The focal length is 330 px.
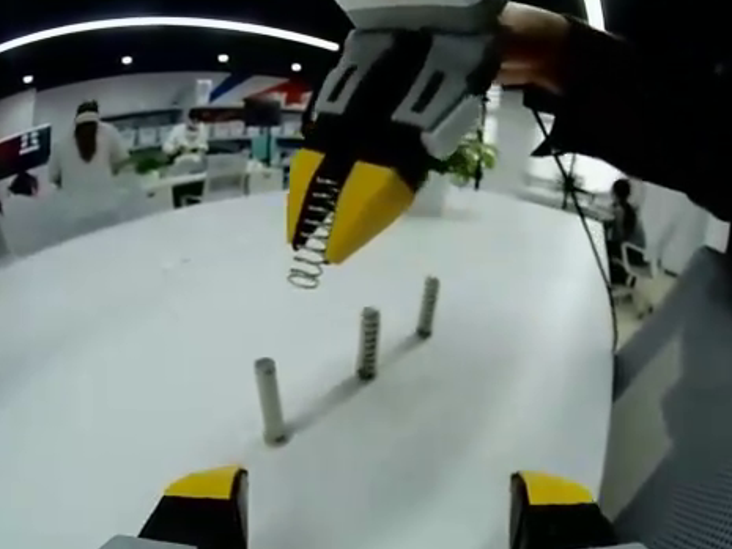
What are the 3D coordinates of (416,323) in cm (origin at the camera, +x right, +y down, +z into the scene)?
(5.2, 5.0, 34.2)

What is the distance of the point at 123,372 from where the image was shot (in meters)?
0.230

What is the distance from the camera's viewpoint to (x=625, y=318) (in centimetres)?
226.5

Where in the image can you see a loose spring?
[307, 252]

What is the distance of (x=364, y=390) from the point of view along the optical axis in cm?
23.8

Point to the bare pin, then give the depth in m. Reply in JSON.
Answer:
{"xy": [269, 401], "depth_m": 0.172}

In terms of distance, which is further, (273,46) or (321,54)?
(321,54)

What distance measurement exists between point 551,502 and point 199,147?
13.105 feet

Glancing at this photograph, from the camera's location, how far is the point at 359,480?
16.2 centimetres

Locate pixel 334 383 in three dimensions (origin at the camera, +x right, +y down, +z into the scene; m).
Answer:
(-0.025, 0.083, 0.246)

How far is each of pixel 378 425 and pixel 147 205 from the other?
2.808 m

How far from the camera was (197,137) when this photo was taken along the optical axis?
3.311m

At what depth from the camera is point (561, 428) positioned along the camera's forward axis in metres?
0.197

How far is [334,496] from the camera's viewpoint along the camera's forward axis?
151 millimetres

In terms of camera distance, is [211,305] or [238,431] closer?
[238,431]

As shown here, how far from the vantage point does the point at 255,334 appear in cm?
30.5

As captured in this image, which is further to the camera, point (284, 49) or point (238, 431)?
point (284, 49)

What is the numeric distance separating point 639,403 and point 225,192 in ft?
10.143

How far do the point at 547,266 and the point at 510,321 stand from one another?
29.9 cm
